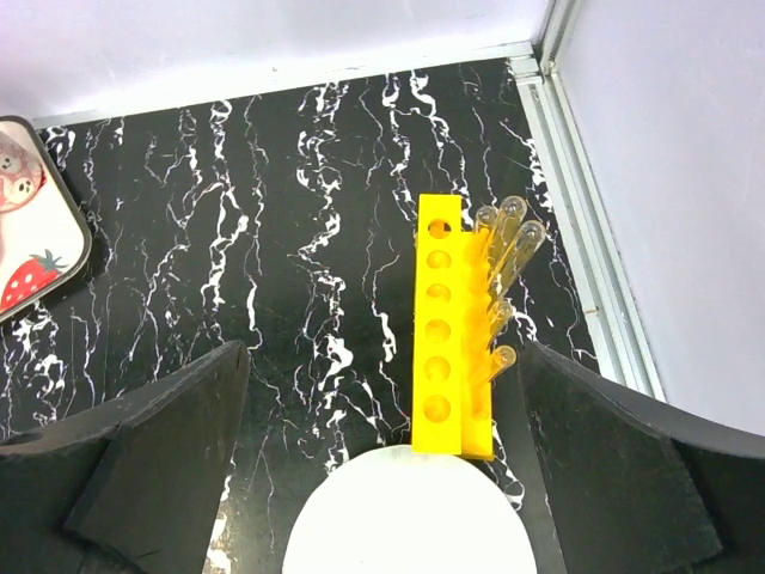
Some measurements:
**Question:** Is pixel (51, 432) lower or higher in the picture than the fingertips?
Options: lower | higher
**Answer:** lower

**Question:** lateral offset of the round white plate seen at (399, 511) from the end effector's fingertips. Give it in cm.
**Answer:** Right by 1.3 cm.

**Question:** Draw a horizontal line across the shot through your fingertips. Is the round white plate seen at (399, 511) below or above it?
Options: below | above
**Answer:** below

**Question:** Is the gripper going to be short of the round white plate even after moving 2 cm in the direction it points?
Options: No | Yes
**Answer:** Yes

